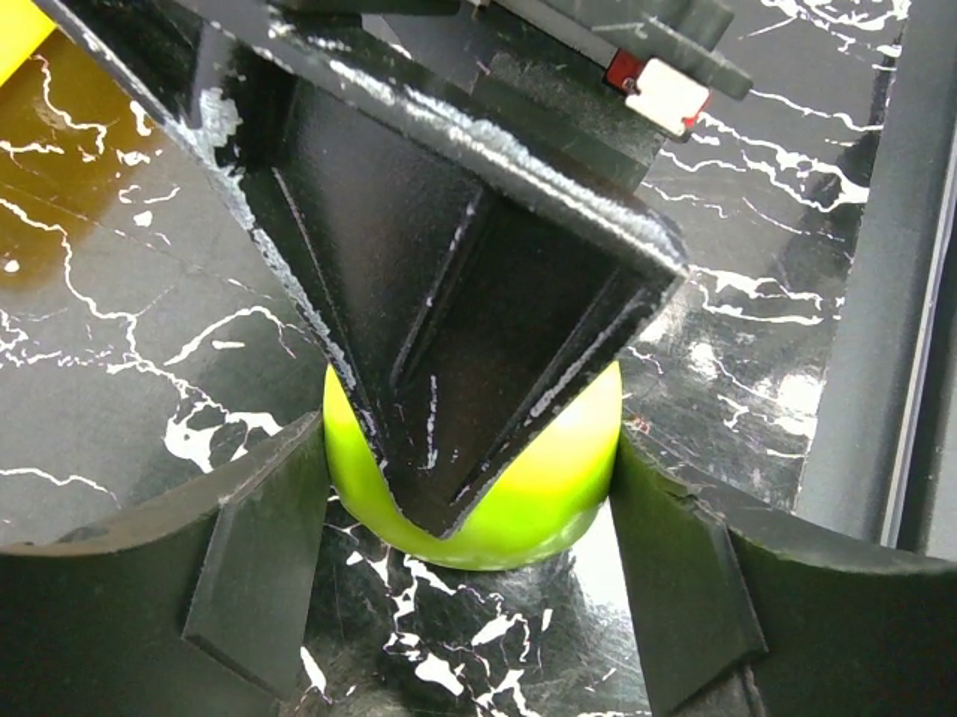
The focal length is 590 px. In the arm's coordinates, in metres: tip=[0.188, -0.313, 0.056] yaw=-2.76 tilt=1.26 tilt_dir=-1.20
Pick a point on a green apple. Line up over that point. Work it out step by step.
Green apple: pixel (543, 501)
Where the gripper would land: (473, 439)
Gap right in the picture ≈ 0.015 m
Gap up in the picture ≈ -0.019 m
Picture right, in the arm's axes = (cos(yaw), sin(yaw)) = (cos(-2.76), sin(-2.76)) = (-0.928, -0.372)
Picture up, in the arm's axes = (-sin(yaw), cos(yaw)) = (0.372, -0.928)
Move = gap right × picture right + gap up × picture up = 0.015 × (-0.928, -0.372) + (-0.019) × (0.372, -0.928) = (-0.021, 0.012) m
Goal = tip + move = (0.188, -0.313) + (-0.021, 0.012) = (0.167, -0.301) m
Length of the move = √((-0.021)² + 0.012²) = 0.024 m
Lined up to begin with (within 0.02 m)? 0.024 ≥ 0.02, so no
